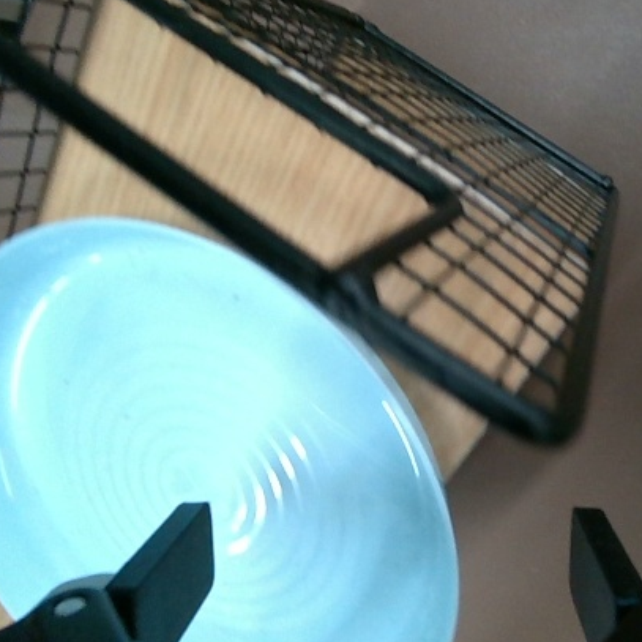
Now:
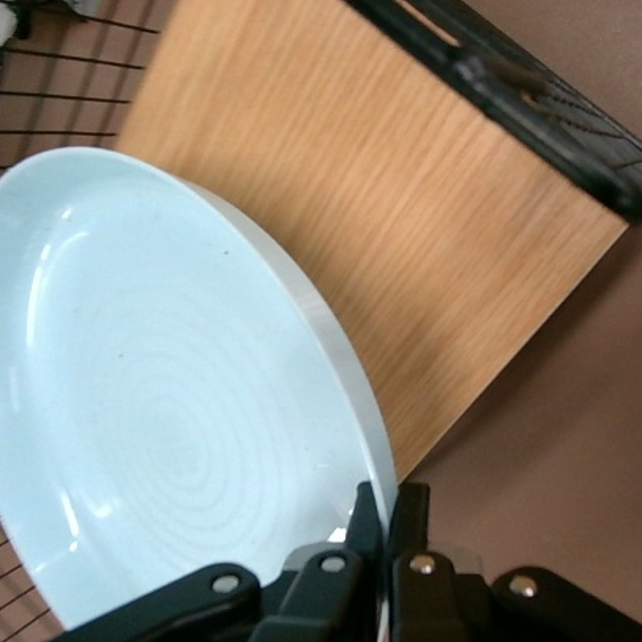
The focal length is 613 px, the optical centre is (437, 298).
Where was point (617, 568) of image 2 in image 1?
hidden
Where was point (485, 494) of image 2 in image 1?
[472, 525]
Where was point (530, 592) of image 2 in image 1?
on the gripper
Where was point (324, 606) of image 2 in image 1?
on the gripper
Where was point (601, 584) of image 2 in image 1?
hidden
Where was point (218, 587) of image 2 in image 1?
on the gripper
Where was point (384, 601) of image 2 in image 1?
on the gripper
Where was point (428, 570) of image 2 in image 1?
on the gripper
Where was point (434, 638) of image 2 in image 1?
on the gripper
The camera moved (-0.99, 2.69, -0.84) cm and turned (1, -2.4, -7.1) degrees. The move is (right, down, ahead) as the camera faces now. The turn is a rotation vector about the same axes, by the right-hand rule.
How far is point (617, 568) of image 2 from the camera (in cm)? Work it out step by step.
Match in image 1: hidden, so can't triangulate
Depth ≈ 36.6 cm
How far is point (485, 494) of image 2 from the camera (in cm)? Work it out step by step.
Match in image 1: (472, 525)
Lens distortion: small
Corrected for the turn = (472, 525) rotated by (-1, 2.4, 7.1) degrees = (469, 542)
Parallax in y = 542 - 494 = 48 px
Pixels from centre = 542 - 298 = 244 px
Depth = (focal length × move down - pixels from centre × move ahead) / parallax = (613 × 2.69 - 244 × (-0.84)) / 48 = (1648.97 - (-204.96)) / 48 = 1853.93 / 48 = 38.6 cm
